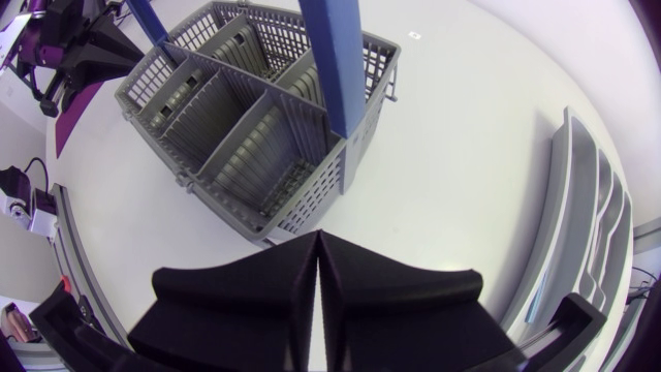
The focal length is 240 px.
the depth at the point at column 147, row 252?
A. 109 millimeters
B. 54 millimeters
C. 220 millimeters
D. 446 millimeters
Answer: C. 220 millimeters
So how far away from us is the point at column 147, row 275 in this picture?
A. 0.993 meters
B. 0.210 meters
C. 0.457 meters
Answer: B. 0.210 meters
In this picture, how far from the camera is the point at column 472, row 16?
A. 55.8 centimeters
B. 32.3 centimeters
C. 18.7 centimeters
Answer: B. 32.3 centimeters
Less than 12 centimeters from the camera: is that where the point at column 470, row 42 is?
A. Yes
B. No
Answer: B. No
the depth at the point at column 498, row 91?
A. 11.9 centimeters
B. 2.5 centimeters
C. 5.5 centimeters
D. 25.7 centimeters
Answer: D. 25.7 centimeters
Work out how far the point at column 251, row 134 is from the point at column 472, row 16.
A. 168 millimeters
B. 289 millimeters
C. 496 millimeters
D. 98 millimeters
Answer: C. 496 millimeters
